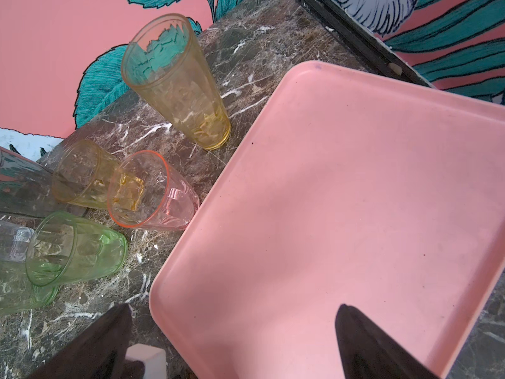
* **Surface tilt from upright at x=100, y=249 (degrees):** 8°
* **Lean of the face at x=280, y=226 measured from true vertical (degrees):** 89°
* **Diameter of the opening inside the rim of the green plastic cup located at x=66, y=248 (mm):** 78 mm
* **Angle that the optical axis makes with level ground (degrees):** 66°
